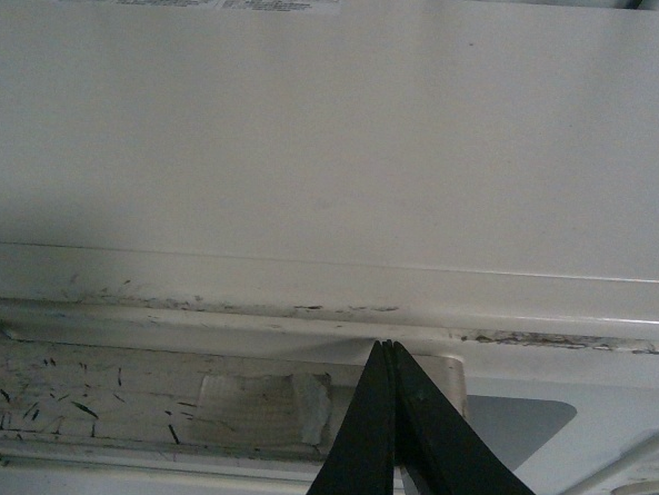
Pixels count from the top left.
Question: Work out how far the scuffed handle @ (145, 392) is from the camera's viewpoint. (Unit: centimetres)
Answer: 10.2 centimeters.

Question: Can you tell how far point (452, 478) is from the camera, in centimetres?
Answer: 6.3 centimeters.

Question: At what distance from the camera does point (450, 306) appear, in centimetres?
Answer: 9.6 centimeters.

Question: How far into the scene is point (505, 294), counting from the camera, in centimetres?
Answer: 9.8 centimeters.

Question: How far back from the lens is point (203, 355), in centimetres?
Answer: 10.8 centimeters.

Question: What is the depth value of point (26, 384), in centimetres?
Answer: 10.3 centimeters.

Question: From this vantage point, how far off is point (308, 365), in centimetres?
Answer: 10.7 centimeters.

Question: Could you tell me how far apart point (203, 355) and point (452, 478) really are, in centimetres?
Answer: 6.6 centimeters.

